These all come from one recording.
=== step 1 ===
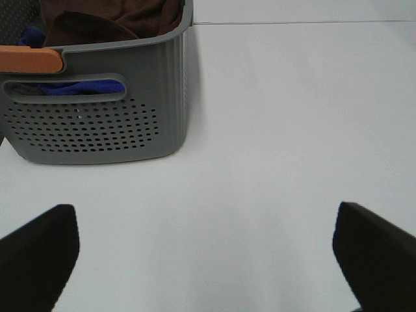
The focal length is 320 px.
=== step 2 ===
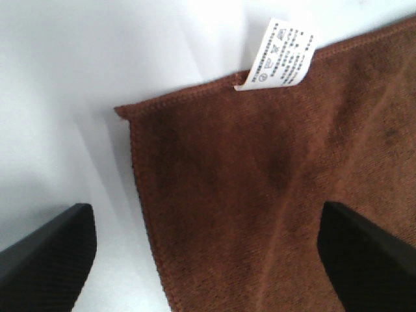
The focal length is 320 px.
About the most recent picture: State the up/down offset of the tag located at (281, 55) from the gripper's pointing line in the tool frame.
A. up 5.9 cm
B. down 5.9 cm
A.

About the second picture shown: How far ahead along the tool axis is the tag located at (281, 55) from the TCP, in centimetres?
3.1 cm.

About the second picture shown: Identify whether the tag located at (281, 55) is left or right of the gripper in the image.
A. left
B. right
B.

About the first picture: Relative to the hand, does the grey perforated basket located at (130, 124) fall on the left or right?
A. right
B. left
B.

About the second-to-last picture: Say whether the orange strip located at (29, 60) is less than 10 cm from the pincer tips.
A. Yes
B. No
B.

